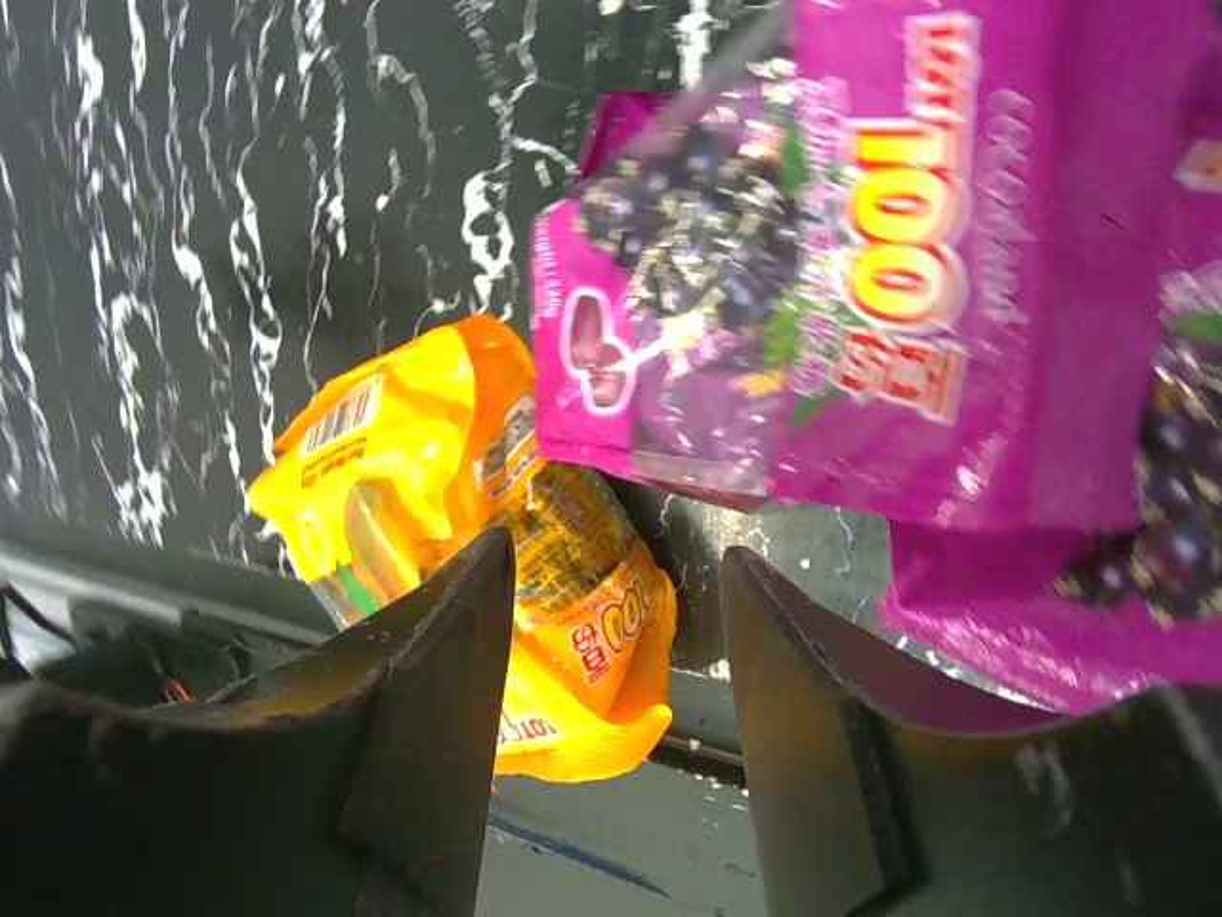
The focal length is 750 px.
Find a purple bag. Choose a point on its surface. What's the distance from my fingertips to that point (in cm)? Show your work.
Where the fingertips would meet: at (609, 564), depth: about 14.9 cm
Purple bag: at (842, 285), depth: about 17.3 cm
Ahead = object depth - fingertip depth = 17.3 - 14.9 = 2.4 cm
Right of the fingertips: about 5.4 cm
Down from the fingertips: about -6.1 cm
Straight-line distance = sqrt(ahead^2 + right^2 + down^2) = sqrt(2.4^2 + 5.4^2 + (-6.1)^2) = 8.5 cm
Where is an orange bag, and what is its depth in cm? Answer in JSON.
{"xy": [409, 457], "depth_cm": 25.5}
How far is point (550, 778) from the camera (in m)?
0.27
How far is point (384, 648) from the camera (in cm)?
9.2
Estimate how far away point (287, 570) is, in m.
0.42
